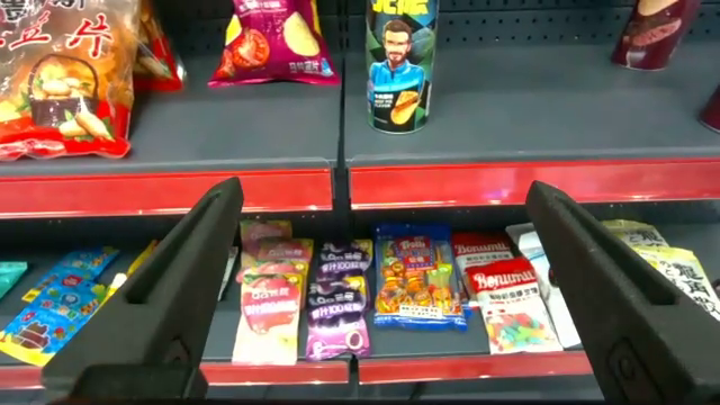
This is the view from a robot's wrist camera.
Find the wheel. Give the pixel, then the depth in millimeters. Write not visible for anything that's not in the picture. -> not visible
Could you estimate how far the green can is from the camera (millimeters)? Write not visible for anything that's not in the picture. -> Somewhere near 337 mm.
